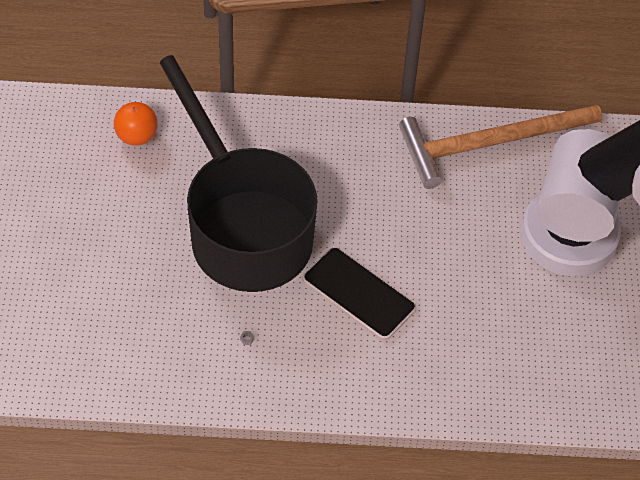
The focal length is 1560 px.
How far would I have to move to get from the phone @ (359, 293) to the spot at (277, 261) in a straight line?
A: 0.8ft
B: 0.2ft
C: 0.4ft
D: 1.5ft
C: 0.4ft
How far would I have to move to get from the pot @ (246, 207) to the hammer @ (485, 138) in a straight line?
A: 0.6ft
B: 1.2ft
B: 1.2ft
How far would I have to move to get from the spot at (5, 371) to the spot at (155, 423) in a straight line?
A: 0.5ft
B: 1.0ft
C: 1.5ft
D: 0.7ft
D: 0.7ft
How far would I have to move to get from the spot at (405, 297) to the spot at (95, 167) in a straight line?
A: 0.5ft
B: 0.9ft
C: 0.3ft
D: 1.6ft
D: 1.6ft
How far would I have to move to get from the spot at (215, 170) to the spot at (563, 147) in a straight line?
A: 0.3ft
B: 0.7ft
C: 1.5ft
C: 1.5ft
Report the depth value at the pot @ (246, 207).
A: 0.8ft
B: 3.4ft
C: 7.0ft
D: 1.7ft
C: 7.0ft
